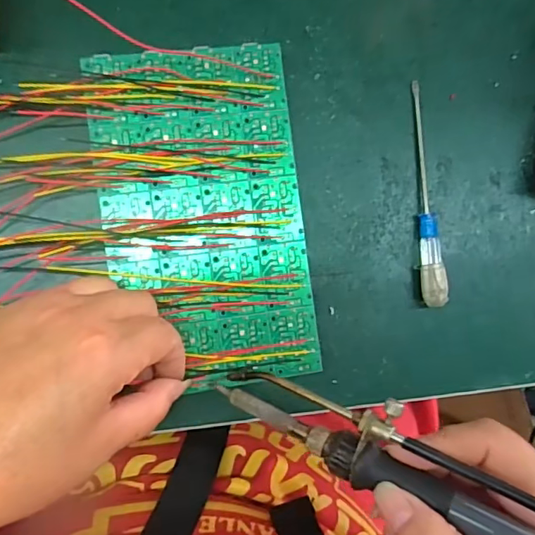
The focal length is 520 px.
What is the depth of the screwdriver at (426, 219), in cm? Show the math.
Opposite edges: (412, 81), (436, 308)
Physical size parallel to the image plane ≈ 12.9 cm
Size in pixels = √((436 - 412)² + (308 - 81)²) = 228 px
Distance from the camera = focal length × physical size / size in pixels = 520 × 12.9 / 228 = 29.4 cm
